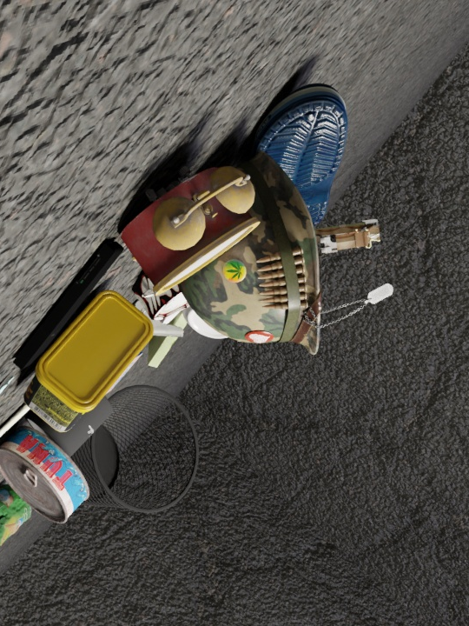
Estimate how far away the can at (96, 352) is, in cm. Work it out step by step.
Edge pixels: (136, 308), (39, 417)
Physical span: about 15.6 cm
Apparent span = sqrt((136 - 39)^2 + (417 - 308)^2) = 146 px
Focal length: about 800 px
Distance = focal length * physical span / apparent span = 800 * 15.6 / 146 = 85.5 cm
